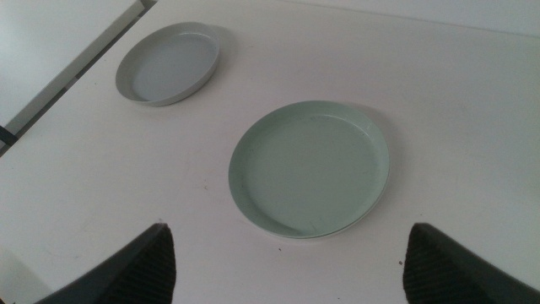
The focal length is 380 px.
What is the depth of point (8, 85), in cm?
74.6
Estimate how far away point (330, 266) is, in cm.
39.0
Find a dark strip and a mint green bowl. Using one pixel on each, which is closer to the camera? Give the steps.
Dark strip: at (8, 138), depth: about 64.0 cm
Mint green bowl: at (310, 167), depth: about 45.3 cm
Depths: 45.3 < 64.0
Closer: mint green bowl
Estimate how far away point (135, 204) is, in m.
0.501
